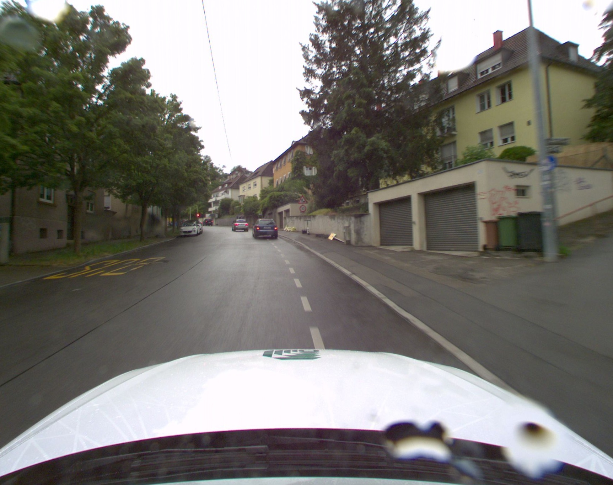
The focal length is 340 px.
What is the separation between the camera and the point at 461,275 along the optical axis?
837 centimetres

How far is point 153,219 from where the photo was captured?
4464 centimetres

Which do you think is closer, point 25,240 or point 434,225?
point 434,225

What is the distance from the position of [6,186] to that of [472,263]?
637 inches

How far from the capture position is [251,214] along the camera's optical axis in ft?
201

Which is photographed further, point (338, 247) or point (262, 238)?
point (262, 238)

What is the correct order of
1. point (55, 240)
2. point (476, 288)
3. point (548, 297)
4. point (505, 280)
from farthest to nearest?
point (55, 240), point (505, 280), point (476, 288), point (548, 297)

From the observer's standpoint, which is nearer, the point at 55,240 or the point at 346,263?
the point at 346,263

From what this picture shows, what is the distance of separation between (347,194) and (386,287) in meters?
15.6

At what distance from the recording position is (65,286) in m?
8.38

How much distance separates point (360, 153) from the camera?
18.8 meters

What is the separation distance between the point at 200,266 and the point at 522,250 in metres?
9.13

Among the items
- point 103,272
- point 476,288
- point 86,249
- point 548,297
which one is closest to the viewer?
point 548,297

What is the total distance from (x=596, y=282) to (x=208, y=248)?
49.1ft

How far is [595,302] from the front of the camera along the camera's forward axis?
18.3 ft

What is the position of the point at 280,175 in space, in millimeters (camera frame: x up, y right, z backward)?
(12150, -4740, -61857)

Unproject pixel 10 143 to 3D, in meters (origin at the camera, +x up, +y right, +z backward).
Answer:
(2.70, -8.20, -8.90)

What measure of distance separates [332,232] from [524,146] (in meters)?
13.4

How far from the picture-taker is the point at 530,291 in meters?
6.54

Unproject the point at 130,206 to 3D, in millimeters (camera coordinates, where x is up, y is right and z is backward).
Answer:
(3411, -17053, -32157)

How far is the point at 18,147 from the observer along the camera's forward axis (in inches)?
358

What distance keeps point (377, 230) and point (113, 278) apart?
472 inches

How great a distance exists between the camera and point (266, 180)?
78361 mm
